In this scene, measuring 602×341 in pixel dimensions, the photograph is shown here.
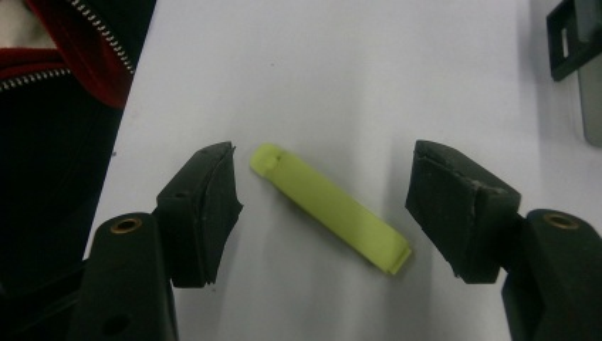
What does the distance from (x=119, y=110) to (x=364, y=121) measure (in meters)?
0.121

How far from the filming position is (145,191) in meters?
0.128

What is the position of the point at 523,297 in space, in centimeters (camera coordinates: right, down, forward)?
(4.4, 2.5, 6.0)

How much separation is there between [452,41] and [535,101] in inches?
1.55

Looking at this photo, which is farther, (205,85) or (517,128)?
(205,85)

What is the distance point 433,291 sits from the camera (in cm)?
10.2

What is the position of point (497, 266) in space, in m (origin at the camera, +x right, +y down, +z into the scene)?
(0.045, 0.022, 0.069)

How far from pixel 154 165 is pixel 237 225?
47 mm

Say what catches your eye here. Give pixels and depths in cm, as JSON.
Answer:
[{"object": "yellow-green clip", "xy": [331, 209], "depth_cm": 10.3}]

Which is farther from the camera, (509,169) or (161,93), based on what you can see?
(161,93)

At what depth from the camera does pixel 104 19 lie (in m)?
0.138

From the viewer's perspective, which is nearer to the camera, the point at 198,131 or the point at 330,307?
the point at 330,307

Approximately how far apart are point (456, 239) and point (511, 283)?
0.044 feet

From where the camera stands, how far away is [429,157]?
0.278 feet

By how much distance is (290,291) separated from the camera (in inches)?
4.29

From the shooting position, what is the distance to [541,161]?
108 mm

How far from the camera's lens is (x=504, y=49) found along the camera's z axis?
0.401ft

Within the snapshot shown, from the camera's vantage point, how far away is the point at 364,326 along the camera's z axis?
4.03 inches
